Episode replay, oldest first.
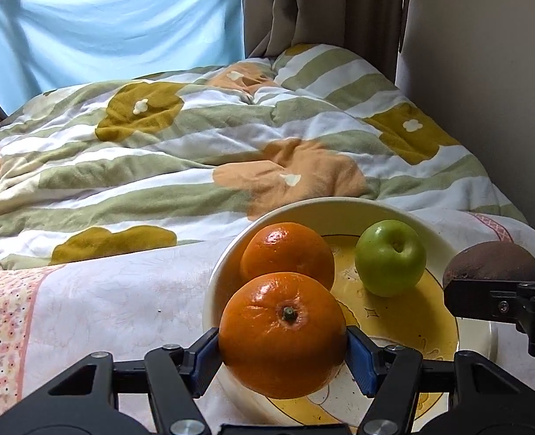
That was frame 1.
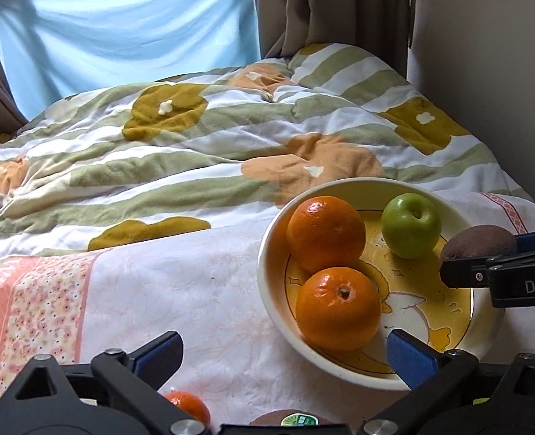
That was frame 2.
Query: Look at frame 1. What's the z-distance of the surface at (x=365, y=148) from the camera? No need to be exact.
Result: 67 centimetres.
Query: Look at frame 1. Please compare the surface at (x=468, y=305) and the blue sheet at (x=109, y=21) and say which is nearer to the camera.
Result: The surface at (x=468, y=305).
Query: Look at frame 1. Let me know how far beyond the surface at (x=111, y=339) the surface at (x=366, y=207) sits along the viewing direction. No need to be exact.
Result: 5 centimetres.
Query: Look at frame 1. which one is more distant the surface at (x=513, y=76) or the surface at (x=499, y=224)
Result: The surface at (x=513, y=76).
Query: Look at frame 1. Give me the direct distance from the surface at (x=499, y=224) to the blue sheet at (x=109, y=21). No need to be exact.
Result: 145 centimetres.
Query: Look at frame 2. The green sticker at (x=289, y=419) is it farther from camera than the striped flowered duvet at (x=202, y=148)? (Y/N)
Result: N.
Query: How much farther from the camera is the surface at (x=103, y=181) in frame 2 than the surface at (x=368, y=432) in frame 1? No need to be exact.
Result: 65 centimetres.
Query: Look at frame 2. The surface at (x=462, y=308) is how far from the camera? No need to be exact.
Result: 23 centimetres.
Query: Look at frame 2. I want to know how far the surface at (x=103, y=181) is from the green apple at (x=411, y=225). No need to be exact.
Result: 69 centimetres.
